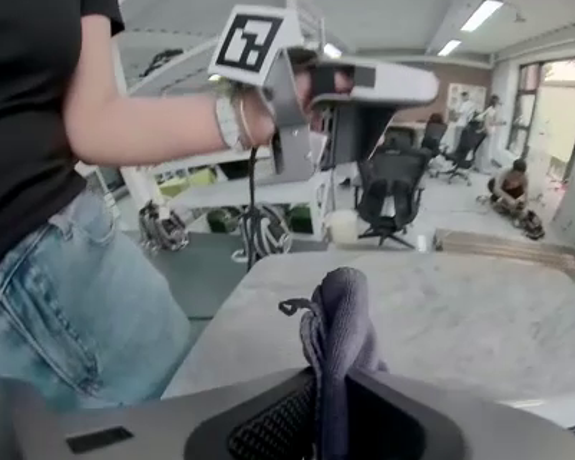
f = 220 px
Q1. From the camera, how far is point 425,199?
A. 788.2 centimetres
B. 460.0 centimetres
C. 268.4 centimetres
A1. C

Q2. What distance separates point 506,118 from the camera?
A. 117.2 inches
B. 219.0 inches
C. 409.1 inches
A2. A

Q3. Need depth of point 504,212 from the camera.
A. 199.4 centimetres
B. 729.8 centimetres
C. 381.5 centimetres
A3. A

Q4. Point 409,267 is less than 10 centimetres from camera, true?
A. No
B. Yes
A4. A

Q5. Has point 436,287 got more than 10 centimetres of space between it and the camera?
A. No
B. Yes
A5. B

